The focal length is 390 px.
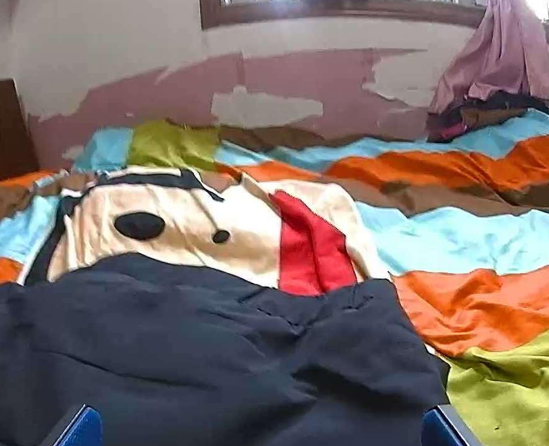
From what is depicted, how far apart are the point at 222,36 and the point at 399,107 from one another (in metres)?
0.627

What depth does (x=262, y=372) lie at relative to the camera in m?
0.211

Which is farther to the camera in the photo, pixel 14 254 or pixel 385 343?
pixel 14 254

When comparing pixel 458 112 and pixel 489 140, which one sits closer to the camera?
pixel 489 140

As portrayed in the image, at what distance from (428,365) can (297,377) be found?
0.268 ft

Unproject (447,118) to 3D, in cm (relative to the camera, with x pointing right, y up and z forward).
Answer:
(52.3, 34.0, 106.4)

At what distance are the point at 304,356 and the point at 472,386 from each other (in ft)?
0.501

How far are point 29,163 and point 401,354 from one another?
64.03 inches

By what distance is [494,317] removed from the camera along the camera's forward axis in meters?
0.344

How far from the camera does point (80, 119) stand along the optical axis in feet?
4.473

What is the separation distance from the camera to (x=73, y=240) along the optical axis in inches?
22.67

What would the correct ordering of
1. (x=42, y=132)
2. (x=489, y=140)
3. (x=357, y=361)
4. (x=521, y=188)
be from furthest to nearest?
(x=42, y=132), (x=489, y=140), (x=521, y=188), (x=357, y=361)

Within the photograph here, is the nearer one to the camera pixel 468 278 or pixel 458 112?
pixel 468 278

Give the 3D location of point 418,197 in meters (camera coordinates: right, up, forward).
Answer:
(0.272, 0.056, 0.696)

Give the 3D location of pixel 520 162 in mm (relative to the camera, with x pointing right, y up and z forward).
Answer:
(609, 179, 810)

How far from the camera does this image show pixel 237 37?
1.187 m

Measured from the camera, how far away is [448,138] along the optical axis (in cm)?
99.4

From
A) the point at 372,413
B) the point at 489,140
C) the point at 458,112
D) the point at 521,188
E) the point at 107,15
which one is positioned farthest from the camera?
the point at 107,15

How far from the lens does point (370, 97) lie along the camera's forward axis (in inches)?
46.52

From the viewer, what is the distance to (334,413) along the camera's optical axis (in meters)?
0.191

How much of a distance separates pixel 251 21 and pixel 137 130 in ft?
1.715

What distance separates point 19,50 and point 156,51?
0.694 metres

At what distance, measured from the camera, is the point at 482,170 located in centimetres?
79.5
